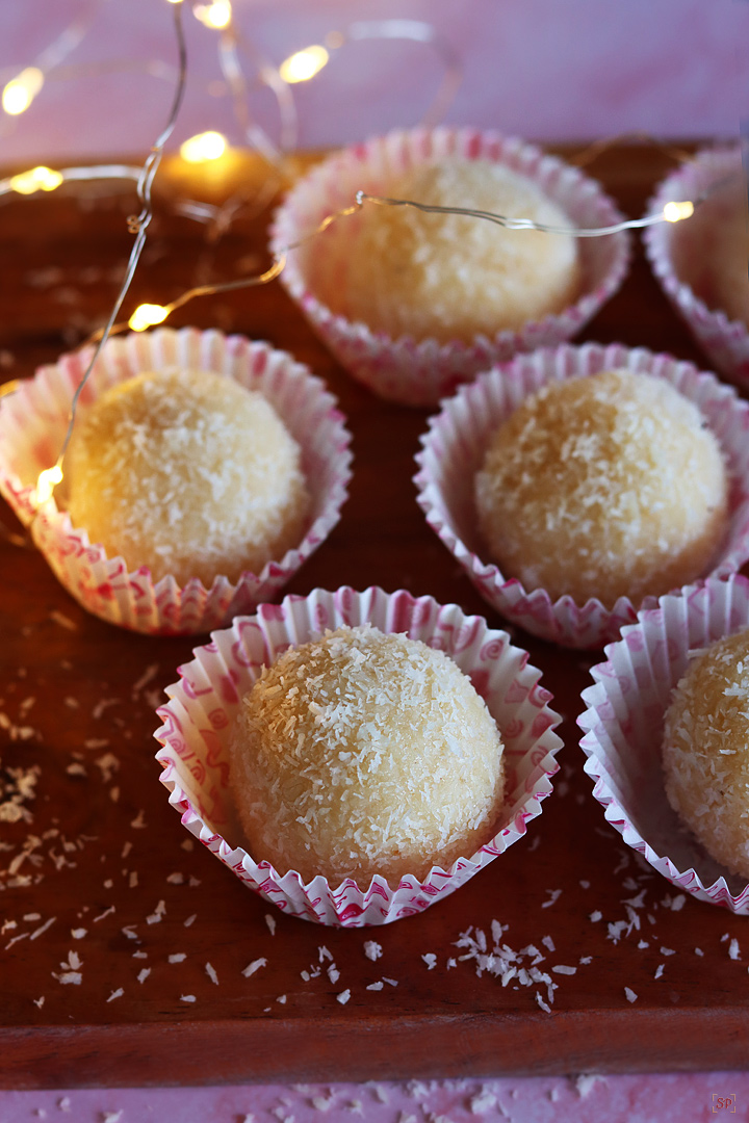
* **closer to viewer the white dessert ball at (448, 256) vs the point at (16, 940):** point at (16, 940)
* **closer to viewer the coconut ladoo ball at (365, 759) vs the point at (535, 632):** coconut ladoo ball at (365, 759)
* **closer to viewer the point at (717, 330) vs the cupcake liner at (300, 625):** cupcake liner at (300, 625)
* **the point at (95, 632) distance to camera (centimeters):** 24.2
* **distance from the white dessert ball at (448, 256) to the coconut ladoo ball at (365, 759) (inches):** 3.6
